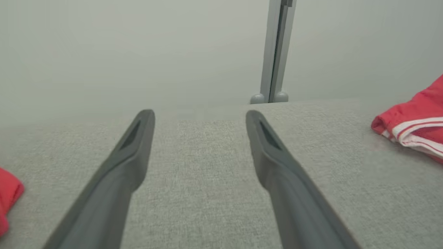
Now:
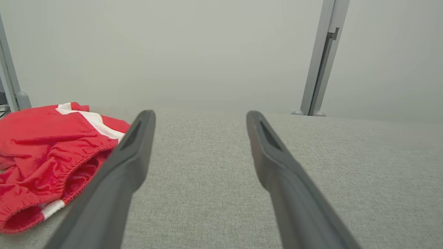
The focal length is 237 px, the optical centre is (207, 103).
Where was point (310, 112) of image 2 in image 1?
[271, 94]
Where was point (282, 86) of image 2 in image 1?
[237, 68]
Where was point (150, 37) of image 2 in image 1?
[58, 23]
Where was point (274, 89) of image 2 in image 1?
[228, 72]
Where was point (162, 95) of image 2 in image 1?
[90, 98]
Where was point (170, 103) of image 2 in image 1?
[103, 107]
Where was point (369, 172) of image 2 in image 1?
[380, 186]
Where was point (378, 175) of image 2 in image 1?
[393, 189]
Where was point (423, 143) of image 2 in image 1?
hidden
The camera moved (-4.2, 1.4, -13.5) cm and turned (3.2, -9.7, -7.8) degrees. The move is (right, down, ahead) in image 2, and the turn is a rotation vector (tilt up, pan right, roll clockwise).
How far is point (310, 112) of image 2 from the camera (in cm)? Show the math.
In image 1: (271, 94)
Lens distortion: small
Without the rotation = (271, 94) rotated by (-3.2, 9.7, 7.8) degrees = (316, 119)
Parallax in y = 119 - 112 = 7 px, too small to triangulate
Depth ≈ 77.5 cm
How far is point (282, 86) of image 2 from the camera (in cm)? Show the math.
In image 1: (237, 68)
Lens distortion: small
Without the rotation = (237, 68) rotated by (-3.2, 9.7, 7.8) degrees = (282, 88)
Parallax in y = 88 - 86 = 2 px, too small to triangulate
Depth ≈ 73.5 cm
